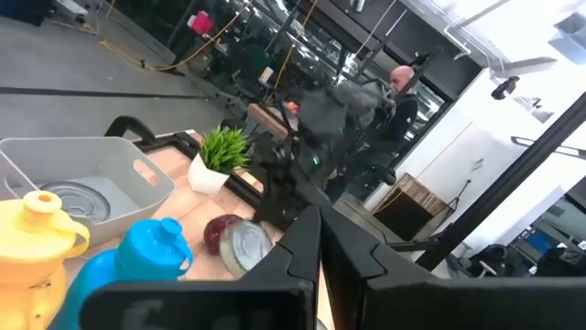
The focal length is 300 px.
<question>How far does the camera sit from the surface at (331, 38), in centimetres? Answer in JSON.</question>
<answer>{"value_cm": 453.8}</answer>
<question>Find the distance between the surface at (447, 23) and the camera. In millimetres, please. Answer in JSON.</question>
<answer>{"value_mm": 4150}</answer>
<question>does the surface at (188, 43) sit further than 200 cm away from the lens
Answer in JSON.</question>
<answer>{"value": true}</answer>
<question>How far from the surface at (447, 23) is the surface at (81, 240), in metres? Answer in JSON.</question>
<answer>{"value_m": 5.030}</answer>
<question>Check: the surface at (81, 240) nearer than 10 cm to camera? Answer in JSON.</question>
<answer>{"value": false}</answer>
